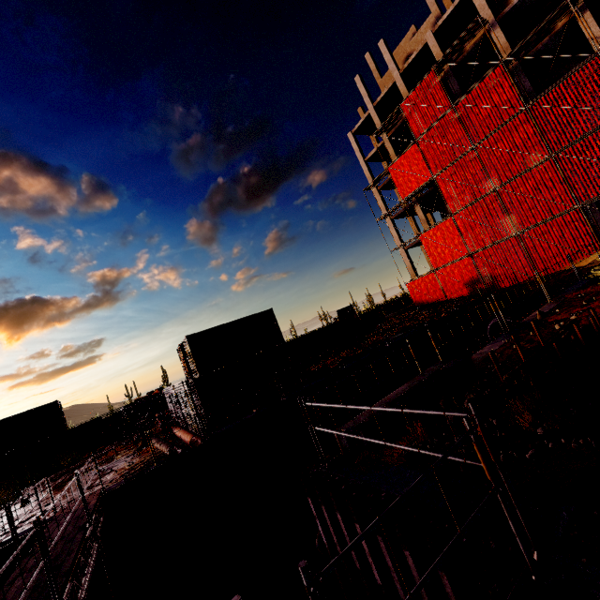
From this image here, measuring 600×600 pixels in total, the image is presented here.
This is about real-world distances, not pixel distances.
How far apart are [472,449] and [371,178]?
36.5 meters

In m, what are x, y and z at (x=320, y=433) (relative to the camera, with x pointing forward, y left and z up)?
(15.01, -1.01, -6.68)

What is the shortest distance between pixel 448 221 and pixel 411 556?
2952 centimetres

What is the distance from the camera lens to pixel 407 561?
158 inches

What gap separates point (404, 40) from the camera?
1455 inches

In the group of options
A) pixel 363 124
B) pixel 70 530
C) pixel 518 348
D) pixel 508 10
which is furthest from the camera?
pixel 363 124

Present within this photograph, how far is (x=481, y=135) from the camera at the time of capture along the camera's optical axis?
25953mm

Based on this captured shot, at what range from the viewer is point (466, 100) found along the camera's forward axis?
24484mm

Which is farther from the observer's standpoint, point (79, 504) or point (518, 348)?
point (79, 504)

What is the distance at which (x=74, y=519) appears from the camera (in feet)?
29.3

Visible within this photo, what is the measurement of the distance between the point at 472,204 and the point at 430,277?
311 inches

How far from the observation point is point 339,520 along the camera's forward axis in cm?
500

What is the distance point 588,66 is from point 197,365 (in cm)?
3129

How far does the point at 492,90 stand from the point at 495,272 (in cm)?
1473

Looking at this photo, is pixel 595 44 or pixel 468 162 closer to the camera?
pixel 595 44

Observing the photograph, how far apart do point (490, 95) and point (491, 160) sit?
5.41 m

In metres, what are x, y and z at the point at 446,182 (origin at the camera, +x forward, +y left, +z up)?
(29.33, -14.34, 11.50)

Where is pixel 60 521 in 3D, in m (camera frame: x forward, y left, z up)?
(9.31, 7.44, -6.88)

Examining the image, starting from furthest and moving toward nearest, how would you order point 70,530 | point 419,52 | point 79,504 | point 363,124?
point 363,124 → point 419,52 → point 79,504 → point 70,530

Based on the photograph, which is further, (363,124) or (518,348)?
(363,124)

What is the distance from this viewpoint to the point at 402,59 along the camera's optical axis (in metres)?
33.8

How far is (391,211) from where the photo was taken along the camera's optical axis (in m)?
33.9

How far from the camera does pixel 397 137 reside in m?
34.3
